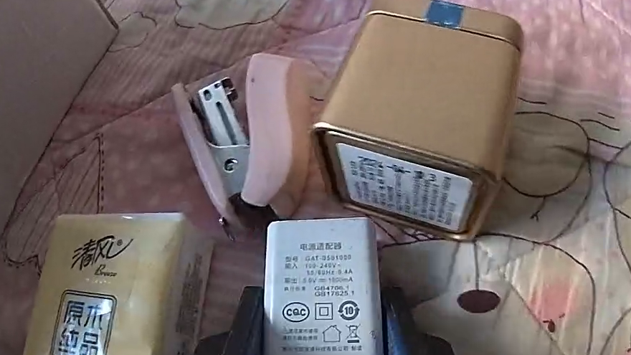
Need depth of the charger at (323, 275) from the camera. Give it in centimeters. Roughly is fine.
Roughly 11 cm.

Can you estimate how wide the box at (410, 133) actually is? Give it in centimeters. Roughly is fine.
Roughly 4 cm.

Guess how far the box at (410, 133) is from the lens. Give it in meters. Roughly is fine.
Roughly 0.10 m.

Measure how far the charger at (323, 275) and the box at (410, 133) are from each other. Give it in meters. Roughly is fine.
Roughly 0.04 m.

